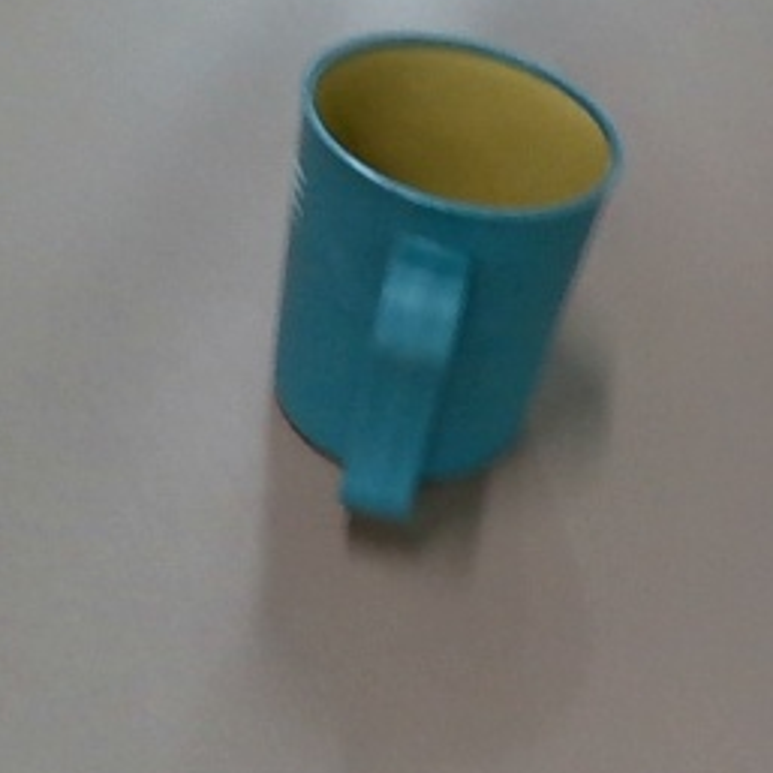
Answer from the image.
<question>A graduated filter darkens the photo progressively toward its bottom edge. Which of the cup or the handle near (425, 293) gets darkened more?
Options: the handle | the cup</question>
<answer>the handle</answer>
<question>If the photo were flipped upside down, which of the handle or the cup would end up nearer the top edge?
Options: the handle | the cup</question>
<answer>the handle</answer>
